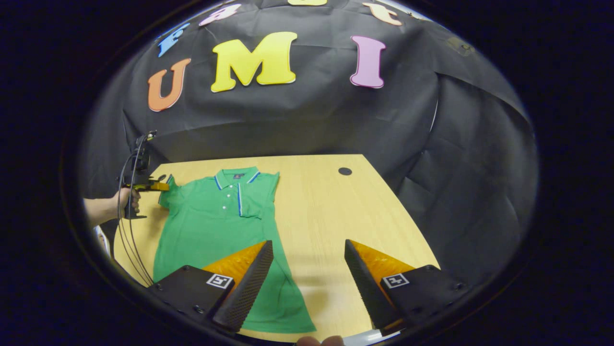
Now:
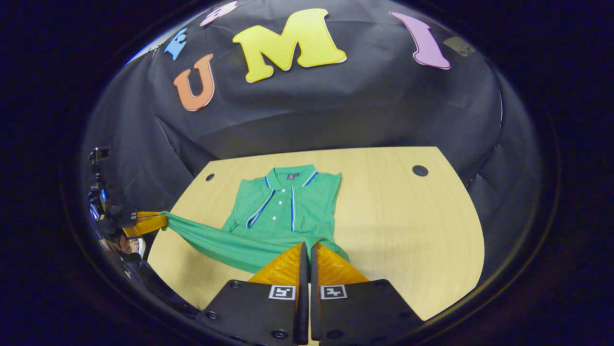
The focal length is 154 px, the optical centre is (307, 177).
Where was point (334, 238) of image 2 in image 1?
[275, 220]
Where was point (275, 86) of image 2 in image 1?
[232, 97]
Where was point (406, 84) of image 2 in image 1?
[339, 103]
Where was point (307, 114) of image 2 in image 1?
[254, 124]
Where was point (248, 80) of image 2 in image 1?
[212, 89]
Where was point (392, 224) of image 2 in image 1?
[322, 207]
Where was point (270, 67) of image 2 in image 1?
[233, 81]
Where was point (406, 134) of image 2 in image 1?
[335, 143]
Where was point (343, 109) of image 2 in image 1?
[284, 122]
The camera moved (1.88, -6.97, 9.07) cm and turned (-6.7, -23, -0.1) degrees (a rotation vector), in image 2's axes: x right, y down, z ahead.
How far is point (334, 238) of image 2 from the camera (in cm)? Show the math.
Same point in image 1: (275, 220)
Lens distortion: too large to triangulate
Estimated depth ≈ 30.6 cm
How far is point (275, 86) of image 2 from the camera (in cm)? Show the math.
Same point in image 1: (232, 97)
Lens distortion: too large to triangulate
Estimated depth ≈ 42.8 cm
